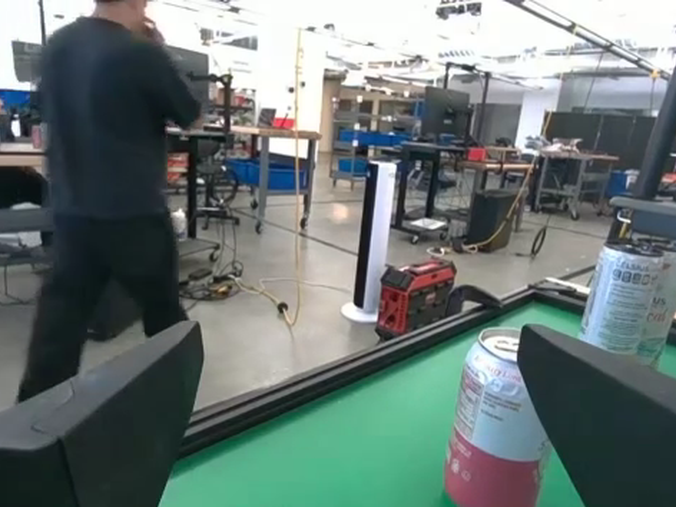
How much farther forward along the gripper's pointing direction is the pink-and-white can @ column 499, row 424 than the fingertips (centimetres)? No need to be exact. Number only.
13
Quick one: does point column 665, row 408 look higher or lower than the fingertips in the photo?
lower
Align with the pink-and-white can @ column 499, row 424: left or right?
right
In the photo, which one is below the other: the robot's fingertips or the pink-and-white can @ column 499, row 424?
the pink-and-white can @ column 499, row 424
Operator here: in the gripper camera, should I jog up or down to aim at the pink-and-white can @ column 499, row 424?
down
